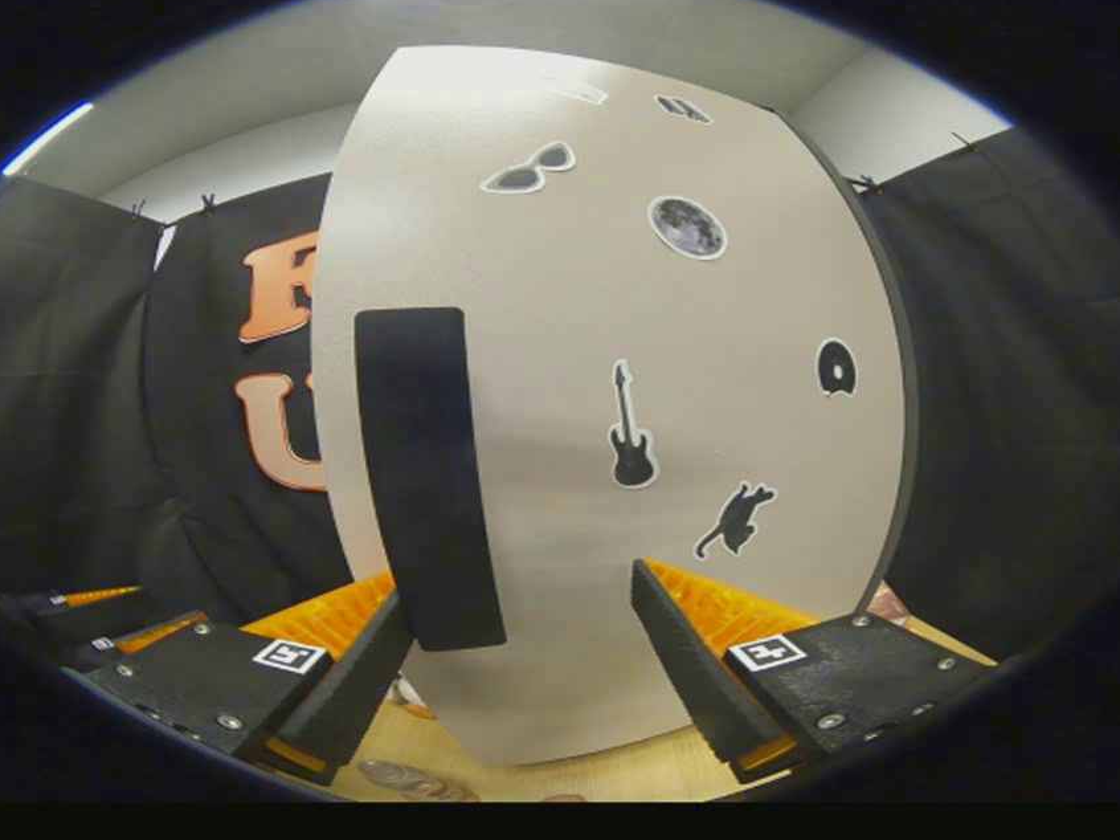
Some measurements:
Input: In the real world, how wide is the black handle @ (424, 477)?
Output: around 33 mm
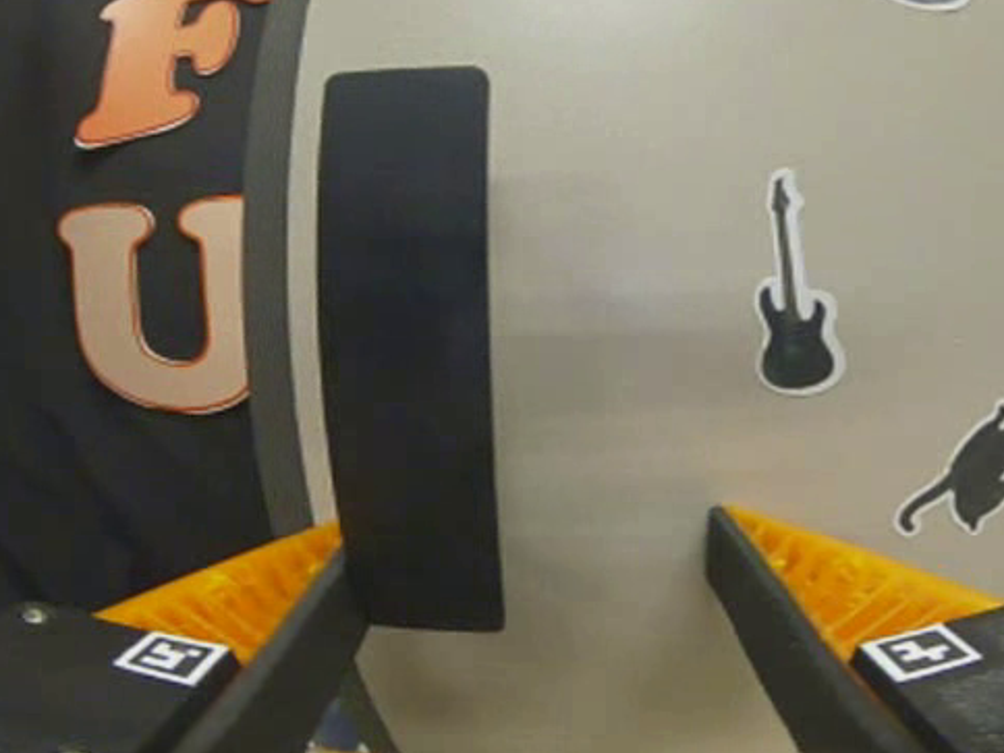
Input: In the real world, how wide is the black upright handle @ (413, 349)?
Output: around 33 mm
